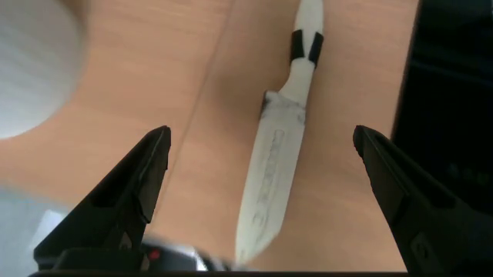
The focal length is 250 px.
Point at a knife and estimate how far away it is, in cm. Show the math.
Location: (281, 146)
Edges: (258, 128), (302, 137)
Apparent size = √((302 − 258)² + (137 − 128)²) = 45 px
Real size ≈ 4.1 cm
Distance from the camera = focal length × real size / apparent size = 250 × 4.1 / 45 = 22.8 cm
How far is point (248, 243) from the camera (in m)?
0.210
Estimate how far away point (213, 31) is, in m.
0.271
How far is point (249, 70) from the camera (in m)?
0.260
